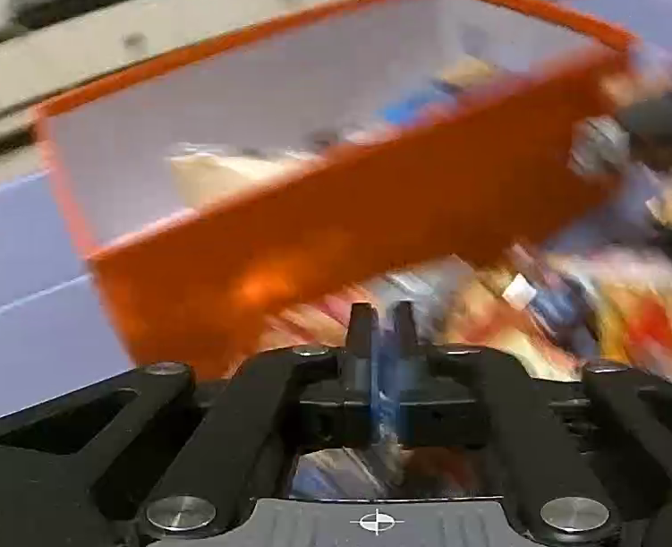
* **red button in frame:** no
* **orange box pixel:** 353,219
